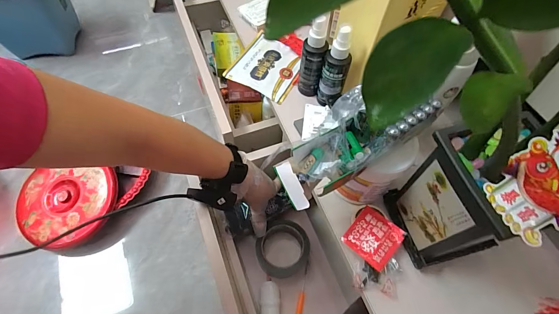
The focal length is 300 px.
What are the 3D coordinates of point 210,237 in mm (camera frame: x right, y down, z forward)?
(-102, 120, 445)

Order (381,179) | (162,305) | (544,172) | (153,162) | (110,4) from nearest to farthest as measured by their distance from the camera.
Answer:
1. (544,172)
2. (153,162)
3. (381,179)
4. (162,305)
5. (110,4)

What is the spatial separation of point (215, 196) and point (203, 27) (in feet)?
2.020

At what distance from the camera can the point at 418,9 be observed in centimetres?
40.3

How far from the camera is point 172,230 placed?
2.521 ft

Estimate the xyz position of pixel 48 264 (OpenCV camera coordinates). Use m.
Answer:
(-0.568, 0.265, 0.737)

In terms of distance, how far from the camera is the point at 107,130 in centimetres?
28.2

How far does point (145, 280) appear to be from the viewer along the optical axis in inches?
27.91

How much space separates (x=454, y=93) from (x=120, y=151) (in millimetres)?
393

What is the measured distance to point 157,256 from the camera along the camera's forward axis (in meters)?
0.739

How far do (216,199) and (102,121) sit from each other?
0.208m

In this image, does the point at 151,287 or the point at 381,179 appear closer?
the point at 381,179

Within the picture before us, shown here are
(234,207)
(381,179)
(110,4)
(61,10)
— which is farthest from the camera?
(110,4)

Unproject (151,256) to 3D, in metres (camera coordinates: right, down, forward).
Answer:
(-0.315, 0.247, 0.740)

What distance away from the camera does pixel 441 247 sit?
0.347m

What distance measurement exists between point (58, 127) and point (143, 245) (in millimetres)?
584

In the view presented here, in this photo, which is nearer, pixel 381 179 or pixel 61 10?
pixel 381 179

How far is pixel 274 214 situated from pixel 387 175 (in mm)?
273

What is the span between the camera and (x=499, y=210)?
260 millimetres

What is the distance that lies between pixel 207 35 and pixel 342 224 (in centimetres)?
70.0

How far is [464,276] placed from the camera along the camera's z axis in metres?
0.402

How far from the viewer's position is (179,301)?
2.248ft

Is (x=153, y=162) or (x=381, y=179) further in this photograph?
(x=381, y=179)
